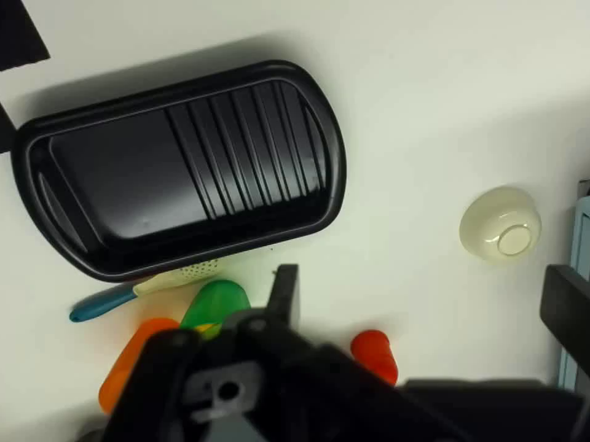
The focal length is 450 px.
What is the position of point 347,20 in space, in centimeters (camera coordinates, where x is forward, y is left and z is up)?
(35.4, -4.2, 15.8)

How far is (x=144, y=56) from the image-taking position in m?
0.358

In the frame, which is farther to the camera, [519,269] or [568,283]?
[519,269]

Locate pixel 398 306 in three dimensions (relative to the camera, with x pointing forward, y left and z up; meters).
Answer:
(0.495, -0.116, -0.095)

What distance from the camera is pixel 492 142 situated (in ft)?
1.339

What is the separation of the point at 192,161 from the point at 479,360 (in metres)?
0.418

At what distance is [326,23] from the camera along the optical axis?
0.354 meters

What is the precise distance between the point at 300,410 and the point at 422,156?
0.350m

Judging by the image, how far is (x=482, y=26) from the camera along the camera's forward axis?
0.361 m

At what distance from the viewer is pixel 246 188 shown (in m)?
0.411

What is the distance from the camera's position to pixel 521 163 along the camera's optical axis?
0.420 m

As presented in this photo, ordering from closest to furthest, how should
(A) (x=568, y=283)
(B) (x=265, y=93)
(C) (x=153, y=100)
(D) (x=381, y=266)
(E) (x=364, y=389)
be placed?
(E) (x=364, y=389)
(A) (x=568, y=283)
(C) (x=153, y=100)
(B) (x=265, y=93)
(D) (x=381, y=266)

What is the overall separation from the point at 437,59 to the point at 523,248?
202 millimetres

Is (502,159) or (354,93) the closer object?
(354,93)

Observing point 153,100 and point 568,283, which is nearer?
point 568,283

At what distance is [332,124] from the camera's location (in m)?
0.362

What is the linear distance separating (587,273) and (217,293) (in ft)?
1.184

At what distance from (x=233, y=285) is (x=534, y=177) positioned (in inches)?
12.46

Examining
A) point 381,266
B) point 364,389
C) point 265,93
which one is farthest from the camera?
point 381,266

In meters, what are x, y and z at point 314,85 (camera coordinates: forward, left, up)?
(0.351, -0.015, 0.105)

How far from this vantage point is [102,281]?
1.372 ft

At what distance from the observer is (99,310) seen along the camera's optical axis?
45.2cm

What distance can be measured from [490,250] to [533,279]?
108mm
